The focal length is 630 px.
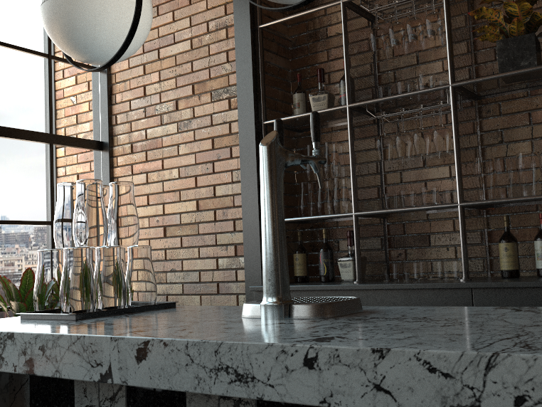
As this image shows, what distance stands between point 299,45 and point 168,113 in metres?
0.95

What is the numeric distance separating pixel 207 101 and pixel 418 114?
51.3 inches

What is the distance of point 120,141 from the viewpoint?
14.1ft

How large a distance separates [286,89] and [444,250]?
1.40 meters

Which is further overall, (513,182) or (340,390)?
(513,182)

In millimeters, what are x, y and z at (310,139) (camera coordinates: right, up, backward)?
(243, 391, -3871)

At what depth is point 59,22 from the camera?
186cm

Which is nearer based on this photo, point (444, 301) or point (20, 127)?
point (444, 301)

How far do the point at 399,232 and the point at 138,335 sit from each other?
238cm

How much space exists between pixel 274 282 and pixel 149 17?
0.96m

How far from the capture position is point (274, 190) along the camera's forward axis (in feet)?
5.09

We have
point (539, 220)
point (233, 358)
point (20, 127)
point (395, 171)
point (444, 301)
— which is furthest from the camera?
point (20, 127)

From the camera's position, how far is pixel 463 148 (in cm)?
301

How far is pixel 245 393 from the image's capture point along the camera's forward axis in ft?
3.73

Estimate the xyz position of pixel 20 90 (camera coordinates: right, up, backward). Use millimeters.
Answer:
(-1533, 692, -3932)

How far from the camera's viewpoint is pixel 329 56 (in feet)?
12.5

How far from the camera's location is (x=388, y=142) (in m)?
3.21

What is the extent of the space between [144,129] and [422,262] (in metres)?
2.03

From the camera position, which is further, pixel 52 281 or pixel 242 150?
pixel 242 150

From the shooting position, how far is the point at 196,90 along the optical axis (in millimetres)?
3920

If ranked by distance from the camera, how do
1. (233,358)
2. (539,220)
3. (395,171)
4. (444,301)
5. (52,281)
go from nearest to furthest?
(233,358)
(52,281)
(444,301)
(539,220)
(395,171)

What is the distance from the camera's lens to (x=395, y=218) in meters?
3.51

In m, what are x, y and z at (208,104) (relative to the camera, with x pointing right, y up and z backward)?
(-0.38, 0.60, -3.85)
